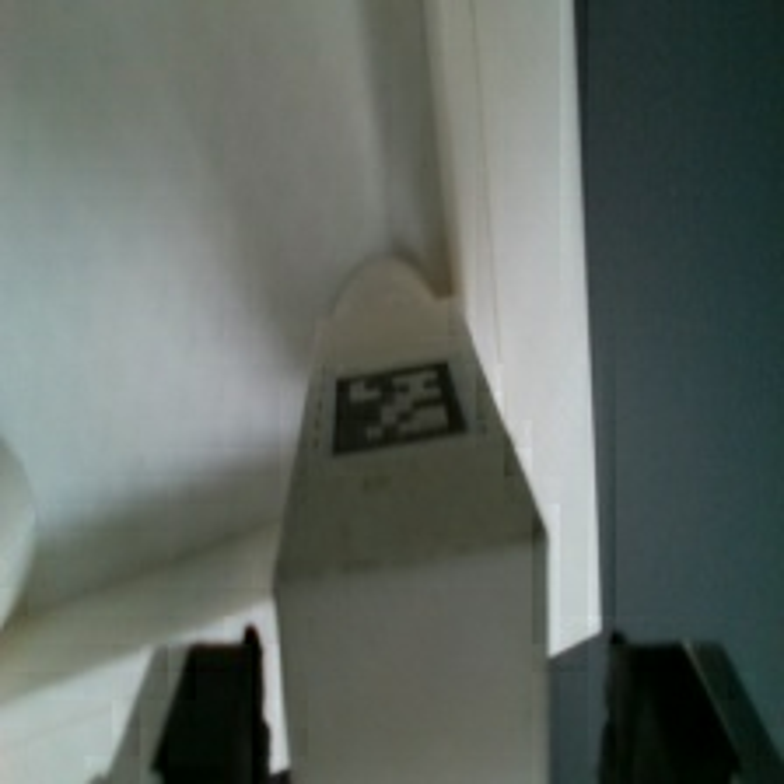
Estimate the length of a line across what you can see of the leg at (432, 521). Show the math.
True size ≈ 3.2 cm
Edges: (284, 524), (539, 520)
Size in pixels = √((539 - 284)² + (524 - 520)²) = 255 px
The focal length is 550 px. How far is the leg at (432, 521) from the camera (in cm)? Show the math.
Distance from the camera = focal length × true size / size in pixels = 550 × 3.2 / 255 = 6.9 cm
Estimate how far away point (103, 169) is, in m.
0.135
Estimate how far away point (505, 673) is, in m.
0.069
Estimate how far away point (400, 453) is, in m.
0.071
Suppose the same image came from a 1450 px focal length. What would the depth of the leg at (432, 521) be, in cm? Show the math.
Distance from the camera = focal length × true size / size in pixels = 1450 × 3.2 / 255 = 18.2 cm
